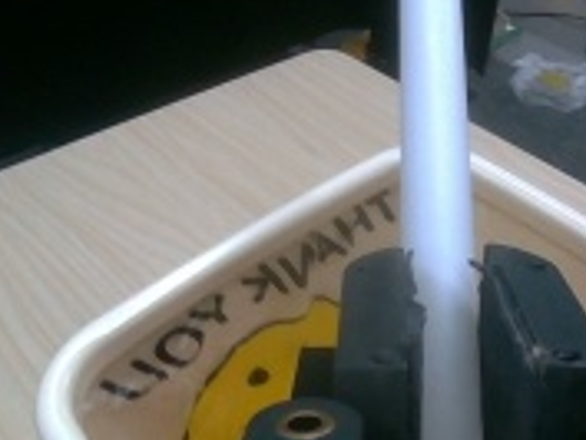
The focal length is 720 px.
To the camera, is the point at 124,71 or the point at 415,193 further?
the point at 124,71

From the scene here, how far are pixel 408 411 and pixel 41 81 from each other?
3.023ft

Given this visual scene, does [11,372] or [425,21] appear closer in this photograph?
[425,21]

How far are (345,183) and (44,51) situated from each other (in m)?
0.765

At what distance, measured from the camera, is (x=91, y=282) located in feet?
1.389

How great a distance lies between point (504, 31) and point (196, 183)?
1700 mm

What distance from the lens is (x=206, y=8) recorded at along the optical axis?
106.2cm

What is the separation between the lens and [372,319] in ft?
0.278

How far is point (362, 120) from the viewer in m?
0.537

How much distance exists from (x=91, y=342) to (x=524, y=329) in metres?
0.142

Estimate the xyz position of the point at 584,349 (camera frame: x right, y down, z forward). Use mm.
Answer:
(31, 14, 73)

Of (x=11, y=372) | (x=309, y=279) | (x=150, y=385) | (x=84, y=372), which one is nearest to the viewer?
(x=84, y=372)

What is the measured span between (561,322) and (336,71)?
20.93 inches

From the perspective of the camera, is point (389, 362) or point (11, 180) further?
point (11, 180)

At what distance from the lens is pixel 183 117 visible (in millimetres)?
554

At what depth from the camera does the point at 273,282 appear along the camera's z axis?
0.234 m

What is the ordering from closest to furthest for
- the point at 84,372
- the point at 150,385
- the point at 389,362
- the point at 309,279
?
the point at 389,362 < the point at 84,372 < the point at 150,385 < the point at 309,279

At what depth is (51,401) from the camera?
182 mm

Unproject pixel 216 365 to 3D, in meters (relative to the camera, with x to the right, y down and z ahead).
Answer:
(-0.024, 0.048, 0.236)

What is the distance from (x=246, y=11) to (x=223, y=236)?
751 mm

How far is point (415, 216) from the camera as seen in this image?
109 millimetres

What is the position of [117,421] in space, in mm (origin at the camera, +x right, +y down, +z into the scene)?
(-49, 57, 207)

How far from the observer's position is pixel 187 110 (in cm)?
56.2
